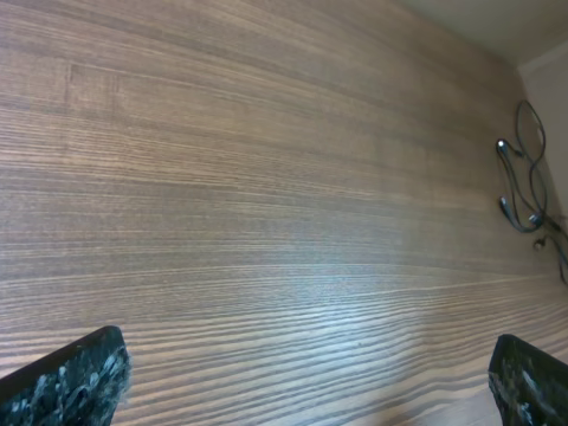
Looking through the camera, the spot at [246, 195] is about 0.400 meters away.
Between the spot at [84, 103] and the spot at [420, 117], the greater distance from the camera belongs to the spot at [420, 117].
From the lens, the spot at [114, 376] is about 0.093 meters away.
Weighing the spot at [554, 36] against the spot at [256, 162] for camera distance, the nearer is the spot at [256, 162].
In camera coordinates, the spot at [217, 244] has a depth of 0.368 meters.
